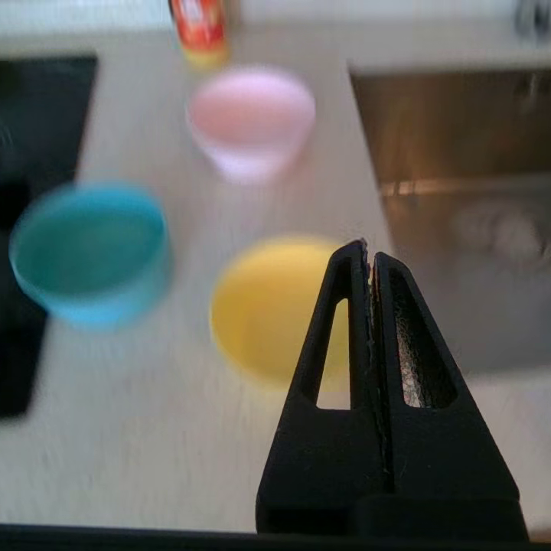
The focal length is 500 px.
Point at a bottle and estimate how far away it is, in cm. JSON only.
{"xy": [207, 43], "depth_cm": 56.3}
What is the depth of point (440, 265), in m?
0.69
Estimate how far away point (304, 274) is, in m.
0.40
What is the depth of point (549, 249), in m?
0.70
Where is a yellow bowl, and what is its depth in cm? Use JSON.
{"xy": [265, 295], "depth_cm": 40.1}
